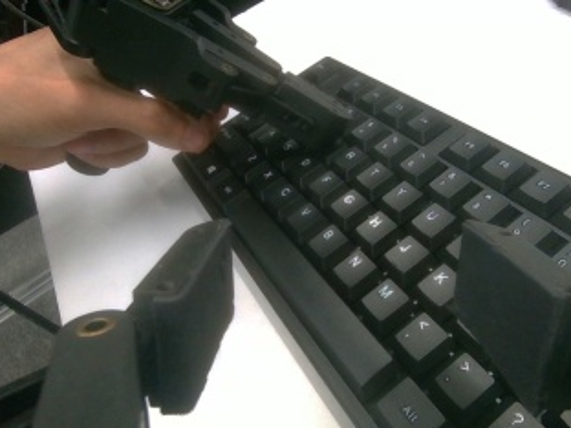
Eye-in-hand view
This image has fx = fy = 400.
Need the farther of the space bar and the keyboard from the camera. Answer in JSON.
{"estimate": "keyboard"}
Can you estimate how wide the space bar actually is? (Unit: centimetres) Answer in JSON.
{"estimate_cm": 1.6}
